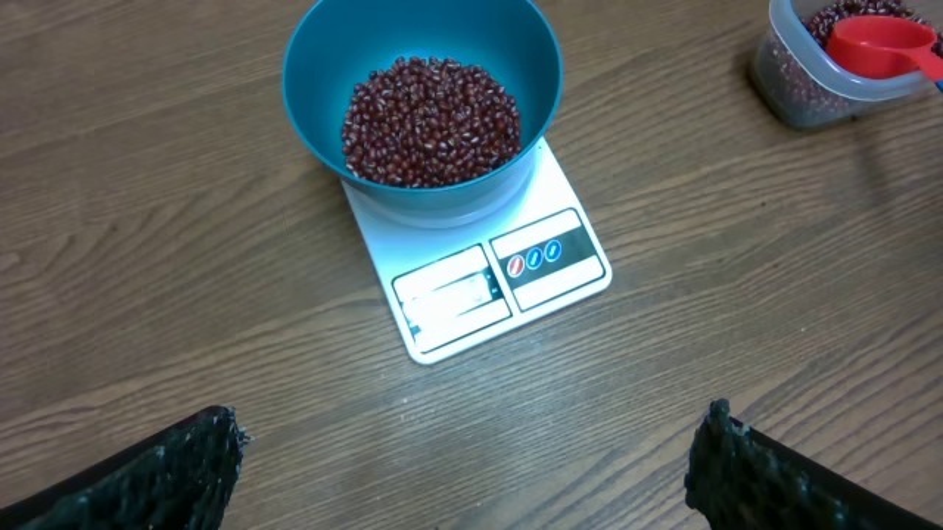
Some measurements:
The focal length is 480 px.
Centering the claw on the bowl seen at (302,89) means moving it one hundred five millimetres to the left and forty-one millimetres up.
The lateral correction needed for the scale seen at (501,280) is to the right.
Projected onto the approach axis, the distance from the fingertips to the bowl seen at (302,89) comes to two hundred forty-three millimetres.
